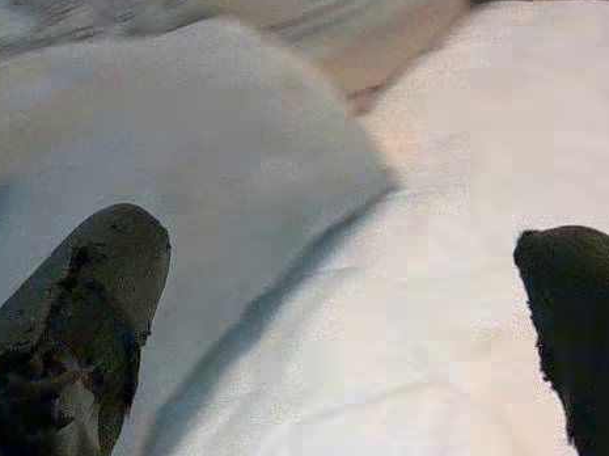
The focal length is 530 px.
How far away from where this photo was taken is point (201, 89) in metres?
0.328

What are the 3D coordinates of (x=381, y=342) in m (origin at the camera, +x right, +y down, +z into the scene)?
(0.049, 0.073, 0.342)

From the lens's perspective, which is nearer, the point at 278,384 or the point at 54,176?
the point at 54,176

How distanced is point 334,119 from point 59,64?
0.190 metres

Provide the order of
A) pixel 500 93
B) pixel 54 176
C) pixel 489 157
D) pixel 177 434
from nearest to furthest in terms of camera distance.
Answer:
pixel 54 176
pixel 177 434
pixel 489 157
pixel 500 93

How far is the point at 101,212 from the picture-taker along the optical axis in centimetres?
9.7

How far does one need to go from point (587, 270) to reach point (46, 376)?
76 mm

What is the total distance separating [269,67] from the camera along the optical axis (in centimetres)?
37.5

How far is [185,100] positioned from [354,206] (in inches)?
5.94

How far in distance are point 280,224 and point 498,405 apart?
15.9 cm

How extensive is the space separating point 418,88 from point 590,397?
66.1 centimetres

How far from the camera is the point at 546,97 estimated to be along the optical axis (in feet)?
1.944

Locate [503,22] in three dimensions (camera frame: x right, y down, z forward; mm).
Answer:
(326, -335, 840)

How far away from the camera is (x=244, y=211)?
12.11 inches

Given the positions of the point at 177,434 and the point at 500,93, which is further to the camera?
the point at 500,93

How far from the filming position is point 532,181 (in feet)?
1.516

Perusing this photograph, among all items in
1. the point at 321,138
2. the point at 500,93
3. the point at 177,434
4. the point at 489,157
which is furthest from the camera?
the point at 500,93

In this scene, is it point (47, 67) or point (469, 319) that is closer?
point (47, 67)

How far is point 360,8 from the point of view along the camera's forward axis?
61.2cm

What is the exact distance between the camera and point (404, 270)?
394 millimetres

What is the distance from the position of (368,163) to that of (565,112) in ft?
0.915

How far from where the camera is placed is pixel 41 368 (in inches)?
2.42

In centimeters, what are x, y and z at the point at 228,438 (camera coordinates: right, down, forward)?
(-4.3, 11.8, 30.5)
